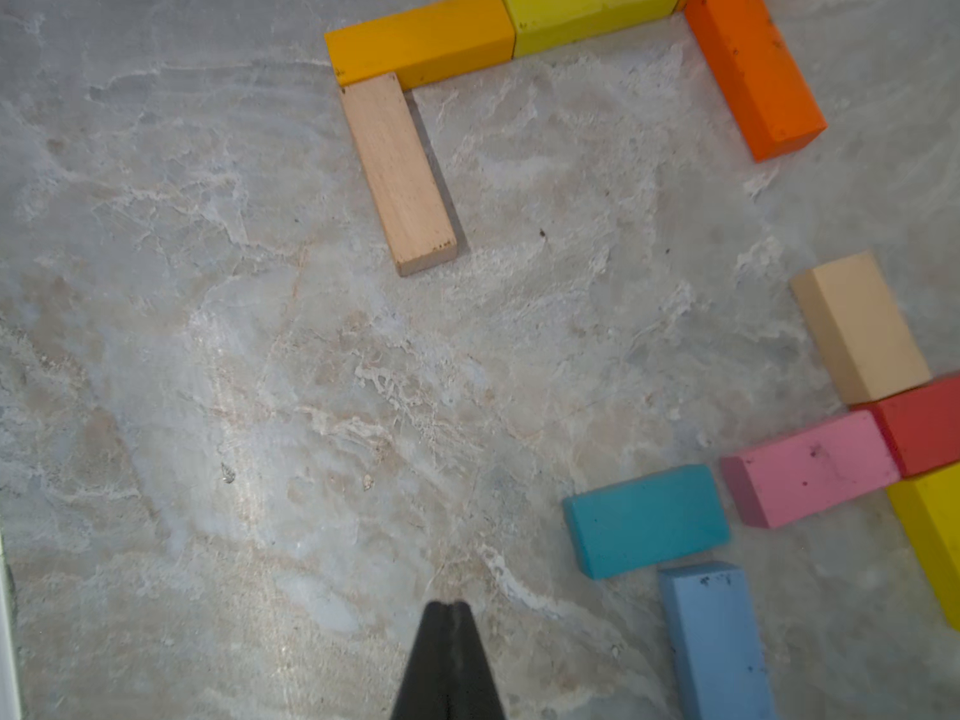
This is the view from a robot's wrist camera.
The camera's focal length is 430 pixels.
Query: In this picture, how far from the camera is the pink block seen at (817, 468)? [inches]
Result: About 7.1 in.
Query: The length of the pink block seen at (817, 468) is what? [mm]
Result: About 67 mm.
